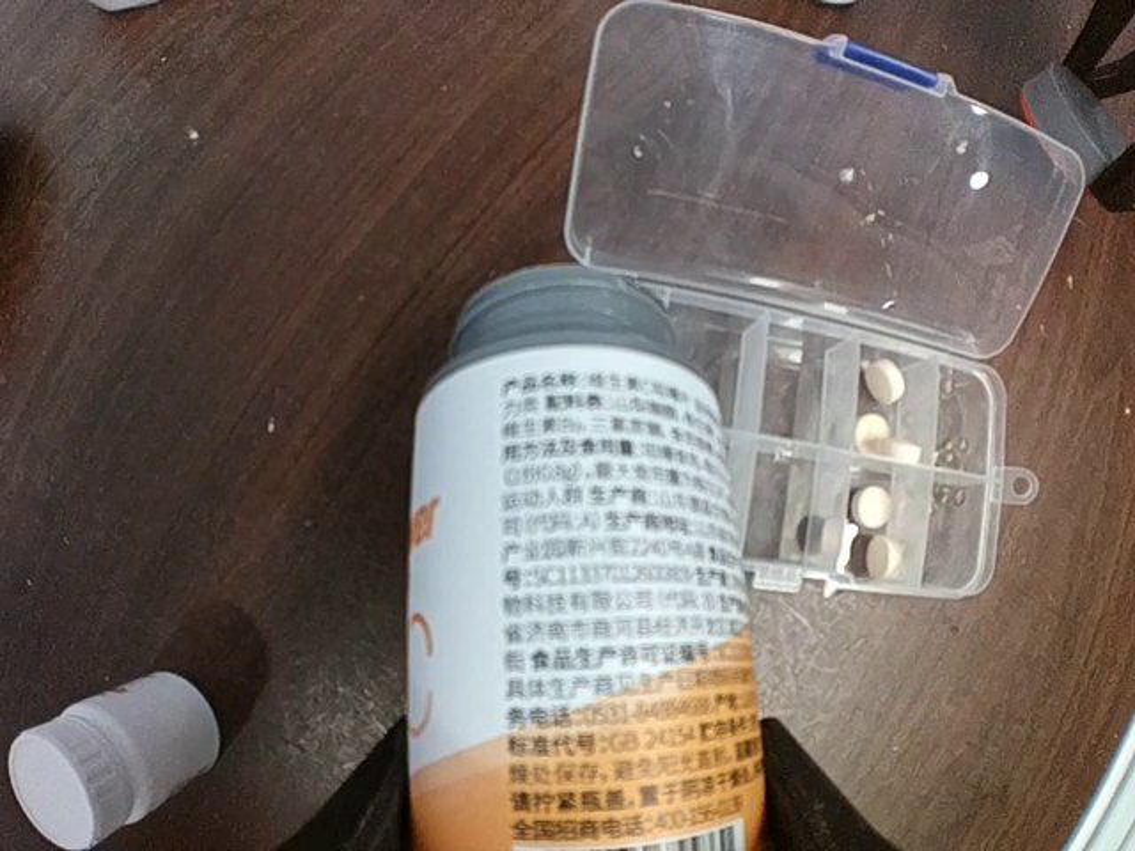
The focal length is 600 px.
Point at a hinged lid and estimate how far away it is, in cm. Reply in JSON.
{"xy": [763, 163], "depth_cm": 12.5}
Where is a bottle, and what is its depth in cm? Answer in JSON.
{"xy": [580, 713], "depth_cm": 6.2}
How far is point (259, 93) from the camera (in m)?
0.16
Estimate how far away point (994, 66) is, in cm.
17.8
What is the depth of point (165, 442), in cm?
14.6
